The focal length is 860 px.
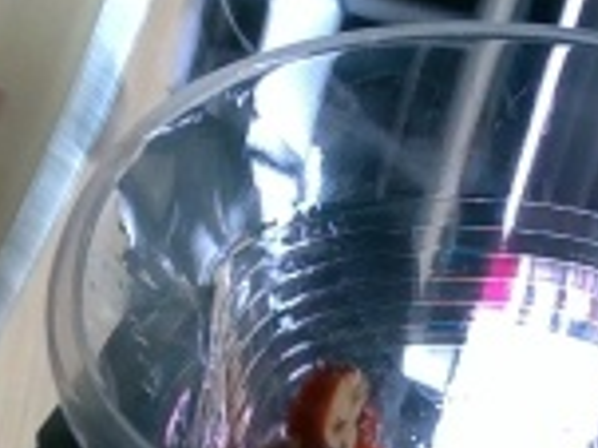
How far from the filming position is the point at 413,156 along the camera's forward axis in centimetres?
14.3

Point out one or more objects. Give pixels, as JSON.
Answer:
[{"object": "clear plastic cup", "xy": [493, 374]}]

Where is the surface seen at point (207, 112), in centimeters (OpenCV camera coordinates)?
(-1.1, -1.3, 10.9)

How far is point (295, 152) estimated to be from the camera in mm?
130

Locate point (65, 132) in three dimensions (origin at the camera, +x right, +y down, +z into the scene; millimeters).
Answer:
(-42, -16, 163)

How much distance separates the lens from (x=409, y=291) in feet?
0.521

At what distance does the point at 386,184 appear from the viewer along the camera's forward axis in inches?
5.70

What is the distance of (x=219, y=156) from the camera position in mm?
115

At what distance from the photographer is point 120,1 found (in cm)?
16.8

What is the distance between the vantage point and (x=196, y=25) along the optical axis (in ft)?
6.995

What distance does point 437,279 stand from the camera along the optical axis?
159mm
